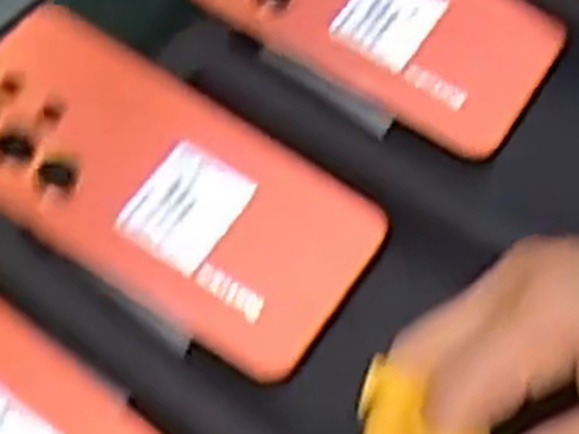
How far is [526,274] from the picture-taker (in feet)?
1.095

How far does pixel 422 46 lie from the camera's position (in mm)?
483

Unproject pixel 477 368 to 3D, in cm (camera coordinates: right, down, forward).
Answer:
(5.4, 4.4, 32.8)

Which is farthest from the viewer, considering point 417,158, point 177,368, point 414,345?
point 417,158

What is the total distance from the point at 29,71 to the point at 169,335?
0.385 ft

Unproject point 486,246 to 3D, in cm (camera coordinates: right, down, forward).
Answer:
(7.6, 1.1, 43.8)

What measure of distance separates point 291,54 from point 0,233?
0.464ft

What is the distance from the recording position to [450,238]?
43.9cm

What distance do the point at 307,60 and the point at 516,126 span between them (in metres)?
0.093

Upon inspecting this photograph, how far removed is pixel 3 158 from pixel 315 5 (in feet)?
0.471

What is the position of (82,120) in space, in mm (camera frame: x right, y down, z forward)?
(-79, -37, 446)

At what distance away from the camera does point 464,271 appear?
0.432 meters

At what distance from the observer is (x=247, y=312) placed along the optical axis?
1.393 ft

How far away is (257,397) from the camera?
412 millimetres

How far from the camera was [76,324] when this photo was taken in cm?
42.3

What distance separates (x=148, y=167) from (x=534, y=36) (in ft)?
0.577

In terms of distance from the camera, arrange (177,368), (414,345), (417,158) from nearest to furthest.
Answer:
1. (414,345)
2. (177,368)
3. (417,158)

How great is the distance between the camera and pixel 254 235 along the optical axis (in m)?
0.435

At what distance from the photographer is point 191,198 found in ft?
1.437

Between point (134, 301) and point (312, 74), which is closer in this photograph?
point (134, 301)

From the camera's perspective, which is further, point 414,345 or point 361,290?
point 361,290

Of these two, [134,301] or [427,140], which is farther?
[427,140]

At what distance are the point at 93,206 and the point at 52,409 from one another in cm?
7.8
